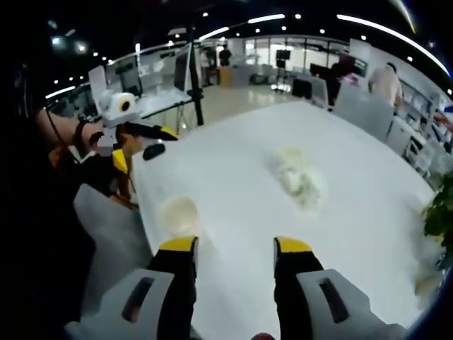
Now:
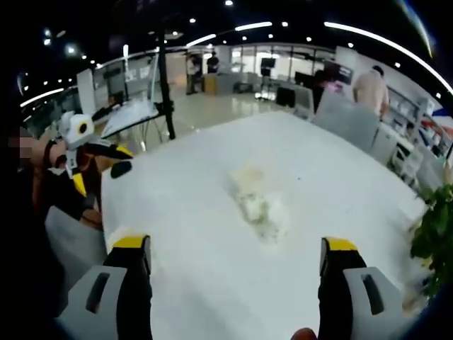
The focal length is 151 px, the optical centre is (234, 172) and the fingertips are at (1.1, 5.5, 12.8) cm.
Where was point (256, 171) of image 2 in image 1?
[294, 149]
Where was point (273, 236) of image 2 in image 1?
[314, 203]
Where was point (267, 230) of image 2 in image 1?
[308, 198]
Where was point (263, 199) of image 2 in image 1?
[302, 172]
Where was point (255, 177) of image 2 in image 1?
[294, 154]
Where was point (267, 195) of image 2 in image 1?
[306, 170]
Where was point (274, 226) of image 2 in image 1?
[315, 193]
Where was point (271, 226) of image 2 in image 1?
[313, 193]
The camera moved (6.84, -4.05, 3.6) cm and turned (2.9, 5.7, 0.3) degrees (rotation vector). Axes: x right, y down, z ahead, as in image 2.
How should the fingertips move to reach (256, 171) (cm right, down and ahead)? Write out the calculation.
Same point in image 1: (294, 149)
Lens distortion: too large to triangulate
Estimated depth ≈ 35.7 cm
Right of the camera ≈ 5.4 cm
Down from the camera ≈ -0.2 cm
From the fingertips = (right, down, depth) - fingertips = (5.4, -0.2, 35.7) - (1.1, 5.5, 12.8) = (4.3, -5.7, 22.9) cm
Would closing now pinch that exact spot? no
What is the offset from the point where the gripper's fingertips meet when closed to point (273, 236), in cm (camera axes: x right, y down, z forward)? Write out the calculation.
Same point in image 1: (314, 203)
Lens distortion: too large to triangulate
Estimated depth ≈ 27.3 cm
Right of the camera ≈ 7.8 cm
Down from the camera ≈ 12.8 cm
From the fingertips = (right, down, depth) - fingertips = (7.8, 12.8, 27.3) - (1.1, 5.5, 12.8) = (6.7, 7.3, 14.5) cm
Would closing now pinch that exact spot? no
